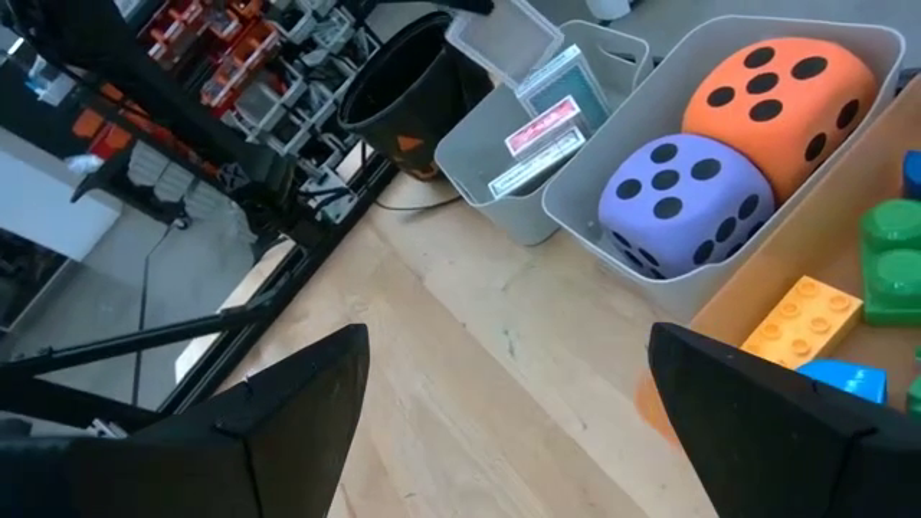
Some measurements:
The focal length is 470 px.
Input: If you pan a magnifier downward starting at the photo's top edge, which of the green block at (891, 236) or the yellow block at (806, 320) does it pass over first?
[A] the green block
[B] the yellow block
Output: [A]
Input: Which of the yellow block at (806, 320) or the green block at (891, 236) survives longer if the picture is cropped downward from its top?
[A] the green block
[B] the yellow block
Output: [B]
